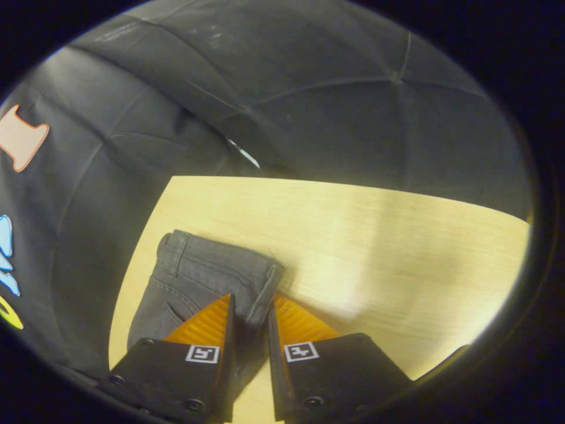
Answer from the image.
What's the range from the camera to pixel (372,118) in cm?
Answer: 27.4
What's the range from the camera to pixel (210,186) in cm?
Answer: 27.6
What's the range from the camera to pixel (170,113) in cm?
Answer: 40.2
What's the range from the camera to pixel (295,109) in cm?
Answer: 32.6
What's the range from the camera to pixel (381,176) in cm?
Answer: 41.3
What's the range from the camera to pixel (289,218) in cm?
Answer: 17.3
What depth does the camera see pixel (194,131) at in cm?
Answer: 48.3
